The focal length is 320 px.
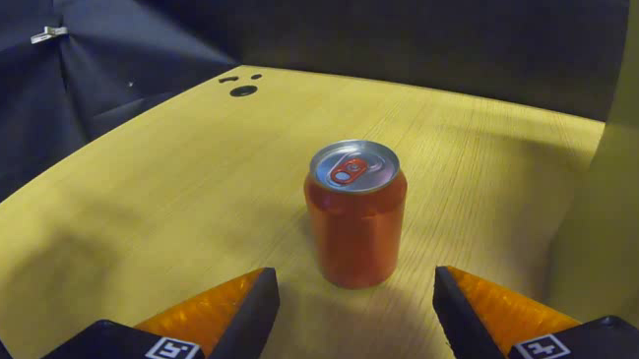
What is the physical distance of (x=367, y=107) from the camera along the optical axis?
486 millimetres

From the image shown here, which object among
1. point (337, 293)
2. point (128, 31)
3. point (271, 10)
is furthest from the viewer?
point (128, 31)

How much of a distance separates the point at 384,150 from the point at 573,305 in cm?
17.2

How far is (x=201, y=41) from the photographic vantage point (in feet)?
2.116

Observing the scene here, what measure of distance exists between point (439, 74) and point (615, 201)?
1.367 ft

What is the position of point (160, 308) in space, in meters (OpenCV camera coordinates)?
(-0.138, 0.129, 0.228)

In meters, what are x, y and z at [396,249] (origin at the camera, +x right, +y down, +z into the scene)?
(0.054, 0.058, 0.219)

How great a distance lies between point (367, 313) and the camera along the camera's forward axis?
0.719 ft

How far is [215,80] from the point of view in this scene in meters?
0.657

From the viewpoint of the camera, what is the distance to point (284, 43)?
571 mm

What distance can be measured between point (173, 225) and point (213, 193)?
0.214 ft

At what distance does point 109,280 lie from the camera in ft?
0.806

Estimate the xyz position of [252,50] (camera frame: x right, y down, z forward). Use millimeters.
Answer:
(-153, -312, 627)

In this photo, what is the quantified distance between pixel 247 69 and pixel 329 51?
0.238 m

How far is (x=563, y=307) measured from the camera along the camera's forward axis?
151 millimetres

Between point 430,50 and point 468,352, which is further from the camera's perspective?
point 430,50

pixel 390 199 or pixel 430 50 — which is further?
pixel 430 50

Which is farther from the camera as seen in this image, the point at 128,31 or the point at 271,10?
the point at 128,31

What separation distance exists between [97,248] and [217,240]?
0.147 metres

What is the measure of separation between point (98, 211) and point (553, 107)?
70.0cm

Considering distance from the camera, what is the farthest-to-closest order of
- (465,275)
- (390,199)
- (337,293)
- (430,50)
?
1. (430,50)
2. (337,293)
3. (390,199)
4. (465,275)

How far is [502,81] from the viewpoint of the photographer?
0.423m

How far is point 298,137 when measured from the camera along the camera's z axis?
435 millimetres
